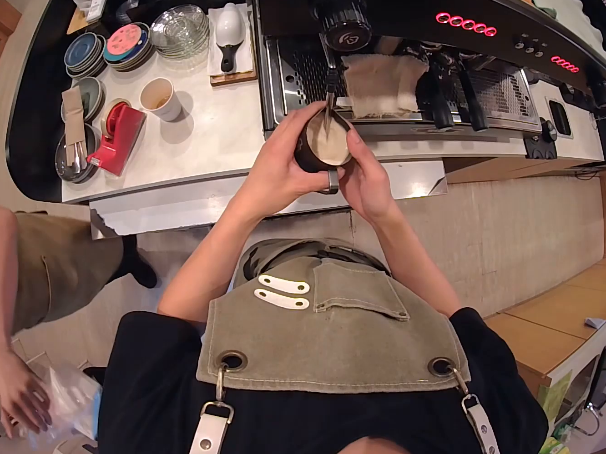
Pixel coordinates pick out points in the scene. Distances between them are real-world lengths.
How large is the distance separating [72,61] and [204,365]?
812mm

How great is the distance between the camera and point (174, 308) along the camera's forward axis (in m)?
0.35

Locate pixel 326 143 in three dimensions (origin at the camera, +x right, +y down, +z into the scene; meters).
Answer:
(0.031, -0.110, 0.360)

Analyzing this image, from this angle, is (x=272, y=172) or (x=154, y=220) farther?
(x=154, y=220)

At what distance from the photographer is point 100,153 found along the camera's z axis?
47.5 cm

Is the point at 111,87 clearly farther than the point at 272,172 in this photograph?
Yes

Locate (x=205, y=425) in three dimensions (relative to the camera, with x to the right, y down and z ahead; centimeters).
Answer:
(-7.1, 15.0, 16.2)

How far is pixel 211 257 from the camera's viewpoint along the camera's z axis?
0.35 metres

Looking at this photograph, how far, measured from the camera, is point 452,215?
1.58 m

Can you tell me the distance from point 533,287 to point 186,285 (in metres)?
2.49

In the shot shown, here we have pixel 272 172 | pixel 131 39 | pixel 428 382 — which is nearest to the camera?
pixel 428 382

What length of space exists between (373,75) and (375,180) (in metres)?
0.26

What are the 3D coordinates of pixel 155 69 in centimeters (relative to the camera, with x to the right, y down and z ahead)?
(-36.8, -40.0, 55.4)

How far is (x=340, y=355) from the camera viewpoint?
0.23 meters

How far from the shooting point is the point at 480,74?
0.49 meters

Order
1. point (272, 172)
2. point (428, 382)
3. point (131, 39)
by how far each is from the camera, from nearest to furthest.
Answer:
point (428, 382), point (272, 172), point (131, 39)

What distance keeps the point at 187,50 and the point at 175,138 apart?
24.3 centimetres

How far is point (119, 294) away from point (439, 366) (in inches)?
65.05

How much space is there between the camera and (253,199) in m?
0.33

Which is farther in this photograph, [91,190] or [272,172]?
[91,190]

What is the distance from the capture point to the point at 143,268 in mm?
1427

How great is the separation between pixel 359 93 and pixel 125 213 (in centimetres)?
62.1

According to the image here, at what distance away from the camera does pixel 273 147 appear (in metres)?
0.32
